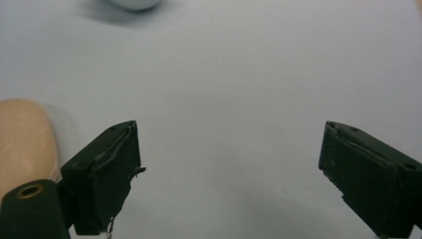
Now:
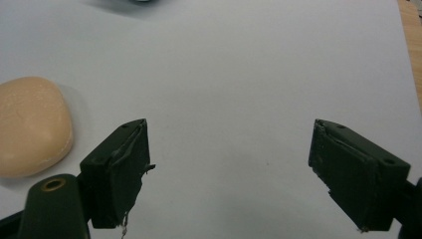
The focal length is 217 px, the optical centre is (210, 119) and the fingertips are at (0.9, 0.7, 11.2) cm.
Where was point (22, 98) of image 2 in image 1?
[0, 124]
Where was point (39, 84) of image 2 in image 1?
[21, 107]
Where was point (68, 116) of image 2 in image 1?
[53, 142]
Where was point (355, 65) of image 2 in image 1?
[372, 65]
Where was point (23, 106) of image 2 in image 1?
[1, 134]
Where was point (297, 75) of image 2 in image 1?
[306, 77]
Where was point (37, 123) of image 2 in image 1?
[15, 153]
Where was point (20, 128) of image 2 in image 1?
out of view
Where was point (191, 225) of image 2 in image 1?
out of view
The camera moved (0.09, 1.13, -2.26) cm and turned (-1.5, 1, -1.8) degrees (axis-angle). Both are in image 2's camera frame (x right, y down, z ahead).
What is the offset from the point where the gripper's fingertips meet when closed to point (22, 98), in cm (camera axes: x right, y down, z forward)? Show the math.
Match in image 1: (0, 124)
Lens distortion: small
Corrected for the turn = (0, 124) rotated by (1.5, -1, 1.8) degrees = (-7, 112)
Shift in x = -7 - 22 = -29 px
Pixels from centre = -7 - 210 = -217 px
Depth = (focal length * move right - pixels from centre * move ahead) / shift = (217 * 0.09 - (-217) * (-2.26)) / (-29) = (19.53 - 490.42) / (-29) = -470.89 / (-29) = 16.2 cm
Right of the camera: about -14.2 cm
Down from the camera: about -1.6 cm
From the fingertips = (right, down, depth) - fingertips = (-14.2, -1.6, 16.2) - (0.9, 0.7, 11.2) = (-15.1, -2.3, 5.0) cm
Between the fingers? no
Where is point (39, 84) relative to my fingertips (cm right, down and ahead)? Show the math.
Match in image 1: (21, 107)
Lens distortion: small
Corrected for the turn = (21, 107) rotated by (1.5, -1, 1.8) degrees = (14, 95)
Shift in x = 14 - 39 = -25 px
Pixels from centre = 14 - 210 = -196 px
Depth = (focal length * move right - pixels from centre * move ahead) / shift = (217 * 0.09 - (-196) * (-2.26)) / (-25) = (19.53 - 442.96) / (-25) = -423.43 / (-25) = 16.9 cm
Right of the camera: about -13.5 cm
Down from the camera: about -2.8 cm
From the fingertips = (right, down, depth) - fingertips = (-13.5, -2.8, 16.9) - (0.9, 0.7, 11.2) = (-14.4, -3.5, 5.7) cm
Between the fingers? no
